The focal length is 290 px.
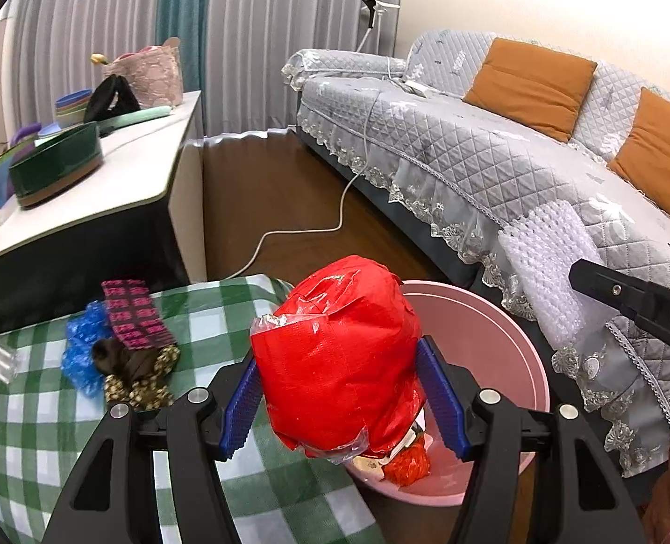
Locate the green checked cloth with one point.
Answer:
(28,430)

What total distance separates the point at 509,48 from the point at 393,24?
126.5 cm

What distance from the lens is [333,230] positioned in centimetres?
89.9

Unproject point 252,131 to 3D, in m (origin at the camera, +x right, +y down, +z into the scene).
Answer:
(-0.598, -1.001, 1.826)

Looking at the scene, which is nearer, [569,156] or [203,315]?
[203,315]

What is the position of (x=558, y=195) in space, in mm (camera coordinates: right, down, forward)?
(360, -122, 349)

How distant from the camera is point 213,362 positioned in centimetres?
19.9

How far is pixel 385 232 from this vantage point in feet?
2.972

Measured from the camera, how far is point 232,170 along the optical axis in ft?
4.121

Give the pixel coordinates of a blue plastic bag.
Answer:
(80, 346)

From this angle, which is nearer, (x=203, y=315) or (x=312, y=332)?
(x=312, y=332)

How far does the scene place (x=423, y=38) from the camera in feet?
4.093

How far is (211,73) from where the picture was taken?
4.666 ft

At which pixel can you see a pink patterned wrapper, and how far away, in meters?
(133, 313), 0.199 meters

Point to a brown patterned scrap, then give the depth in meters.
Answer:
[138, 374], 0.148 meters

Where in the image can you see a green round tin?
(56, 168)

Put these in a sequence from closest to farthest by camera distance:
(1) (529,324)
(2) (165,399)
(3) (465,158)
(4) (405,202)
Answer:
(2) (165,399) < (1) (529,324) < (3) (465,158) < (4) (405,202)

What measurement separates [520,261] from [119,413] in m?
0.197

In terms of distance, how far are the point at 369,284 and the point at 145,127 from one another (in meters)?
0.558

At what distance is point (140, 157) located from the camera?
269mm

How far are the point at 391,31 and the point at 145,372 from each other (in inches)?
95.53

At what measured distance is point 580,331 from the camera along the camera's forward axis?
117 millimetres

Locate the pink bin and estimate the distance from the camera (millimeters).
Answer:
[500,350], 297 millimeters
